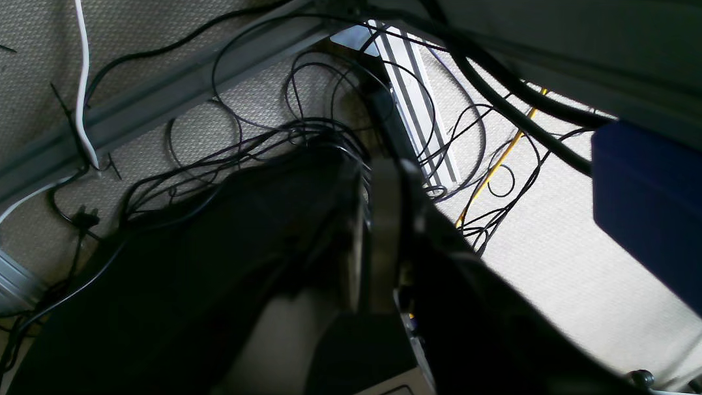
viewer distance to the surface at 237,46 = 20.2 inches
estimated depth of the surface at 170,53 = 21.9 inches
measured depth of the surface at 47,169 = 22.8 inches
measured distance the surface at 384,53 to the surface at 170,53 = 12.9 inches
